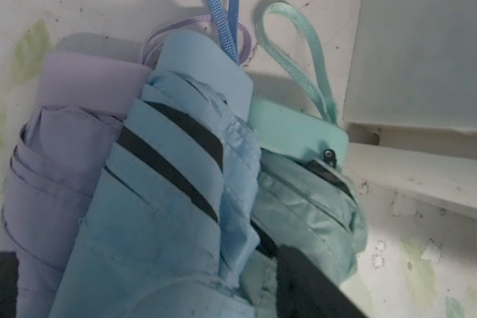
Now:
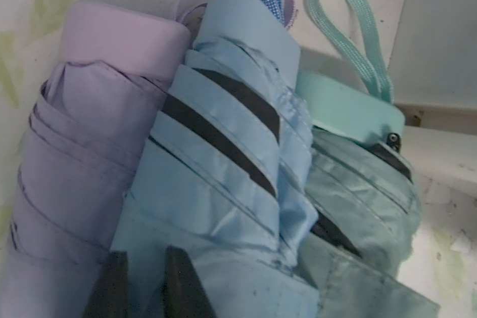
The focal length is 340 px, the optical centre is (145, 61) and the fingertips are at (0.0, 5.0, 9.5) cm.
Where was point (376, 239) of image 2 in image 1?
[308, 250]
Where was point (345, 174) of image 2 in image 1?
[282, 190]
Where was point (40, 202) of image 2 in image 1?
[20, 237]
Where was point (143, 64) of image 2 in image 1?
[110, 104]
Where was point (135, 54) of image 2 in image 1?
[103, 95]
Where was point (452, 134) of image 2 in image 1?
[399, 150]
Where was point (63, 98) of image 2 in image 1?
[40, 139]
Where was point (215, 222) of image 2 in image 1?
[159, 247]
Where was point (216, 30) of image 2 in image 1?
[168, 67]
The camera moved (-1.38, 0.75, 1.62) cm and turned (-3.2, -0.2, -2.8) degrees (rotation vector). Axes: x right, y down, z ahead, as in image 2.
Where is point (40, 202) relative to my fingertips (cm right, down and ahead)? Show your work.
Match in image 1: (20, 237)
Lens distortion: small
Corrected for the turn = (20, 237) rotated by (3.2, 0.2, 2.8) degrees = (17, 207)
Shift in x = 17 - 40 = -23 px
Pixels from centre = 17 - 145 = -128 px
Depth = (focal length * move right - pixels from centre * move ahead) / shift = (340 * (-1.38) - (-128) * 1.62) / (-23) = (-469.2 - (-207.36)) / (-23) = -261.84 / (-23) = 11.4 cm
Right of the camera: about -3.5 cm
Down from the camera: about 4.4 cm
From the fingertips = (right, down, depth) - fingertips = (-3.5, 4.4, 11.4) - (0.0, 5.0, 9.5) = (-3.5, -0.6, 1.9) cm
Is that point where the fingertips would close? no
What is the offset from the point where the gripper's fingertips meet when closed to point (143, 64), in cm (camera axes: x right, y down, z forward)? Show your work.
Match in image 1: (110, 104)
Lens distortion: small
Corrected for the turn = (110, 104) rotated by (3.2, 0.2, 2.8) degrees = (110, 83)
Shift in x = 110 - 143 = -33 px
Pixels from centre = 110 - 145 = -35 px
Depth = (focal length * move right - pixels from centre * move ahead) / shift = (340 * (-1.38) - (-35) * 1.62) / (-33) = (-469.2 - (-56.7)) / (-33) = -412.5 / (-33) = 12.5 cm
Right of the camera = (x - centre x) * depth / focal length = (143 - 145) * 12.5 / 340 = -0.1 cm
Down from the camera = (y - centre y) * depth / focal length = (64 - 61) * 12.5 / 340 = 0.1 cm
From the fingertips = (right, down, depth) - fingertips = (-0.1, 0.1, 12.5) - (0.0, 5.0, 9.5) = (-0.1, -4.9, 3.0) cm
Is that point where the fingertips would close? no
